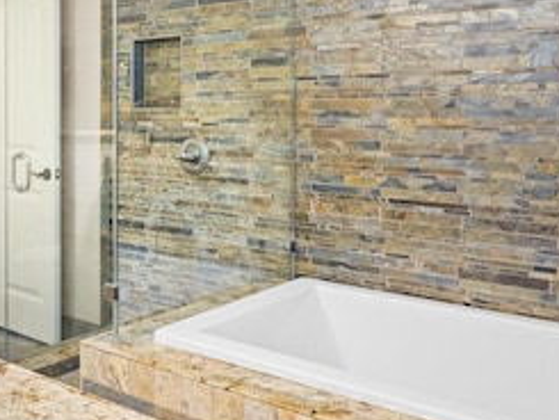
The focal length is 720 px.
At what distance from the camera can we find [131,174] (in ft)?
9.30

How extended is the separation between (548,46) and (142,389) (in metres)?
1.70

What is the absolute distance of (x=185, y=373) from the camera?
1994 mm

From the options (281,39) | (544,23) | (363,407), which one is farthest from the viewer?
(281,39)

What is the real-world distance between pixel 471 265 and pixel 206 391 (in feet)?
3.86

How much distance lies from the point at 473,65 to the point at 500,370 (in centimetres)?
103

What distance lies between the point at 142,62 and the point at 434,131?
1.16 metres

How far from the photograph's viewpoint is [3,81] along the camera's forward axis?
3.11 metres

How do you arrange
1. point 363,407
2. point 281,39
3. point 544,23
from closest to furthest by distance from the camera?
point 363,407
point 544,23
point 281,39

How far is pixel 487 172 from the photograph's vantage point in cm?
262

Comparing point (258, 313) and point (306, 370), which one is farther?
point (258, 313)

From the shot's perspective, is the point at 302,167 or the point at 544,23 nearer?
the point at 544,23

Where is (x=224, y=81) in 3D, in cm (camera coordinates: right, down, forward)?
(-24, -55, 299)

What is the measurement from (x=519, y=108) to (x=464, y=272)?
61 cm

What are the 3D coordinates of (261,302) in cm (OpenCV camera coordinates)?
(-8, 32, 265)

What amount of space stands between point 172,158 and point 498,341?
1360mm

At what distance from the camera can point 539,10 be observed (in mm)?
2472

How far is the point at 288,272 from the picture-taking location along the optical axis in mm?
3048

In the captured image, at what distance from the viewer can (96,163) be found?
9.61 ft

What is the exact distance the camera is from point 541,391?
8.24ft

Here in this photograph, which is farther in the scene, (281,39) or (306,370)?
(281,39)

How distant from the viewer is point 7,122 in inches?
124

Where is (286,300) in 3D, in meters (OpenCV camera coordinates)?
(0.01, 0.32, 2.74)
